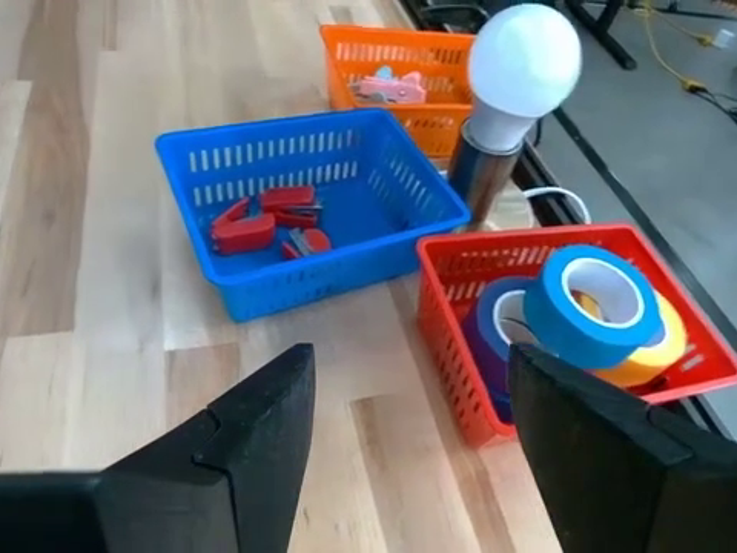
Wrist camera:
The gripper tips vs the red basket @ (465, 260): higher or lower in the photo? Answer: Lower
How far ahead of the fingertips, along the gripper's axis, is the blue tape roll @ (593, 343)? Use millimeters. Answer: 108
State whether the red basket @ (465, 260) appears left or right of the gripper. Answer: right
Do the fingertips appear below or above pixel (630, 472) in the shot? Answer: Above
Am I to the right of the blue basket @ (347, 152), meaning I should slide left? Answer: Yes
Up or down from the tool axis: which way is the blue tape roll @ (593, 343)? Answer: down
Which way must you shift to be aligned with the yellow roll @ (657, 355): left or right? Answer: right
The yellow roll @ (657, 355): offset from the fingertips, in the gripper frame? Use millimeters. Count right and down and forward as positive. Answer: [139, 74, 132]
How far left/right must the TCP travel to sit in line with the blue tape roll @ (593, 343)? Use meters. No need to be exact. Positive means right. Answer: 0.09
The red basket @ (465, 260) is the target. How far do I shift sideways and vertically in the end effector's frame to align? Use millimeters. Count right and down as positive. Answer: [44, 37]
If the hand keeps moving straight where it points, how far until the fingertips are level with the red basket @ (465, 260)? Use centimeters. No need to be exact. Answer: 18
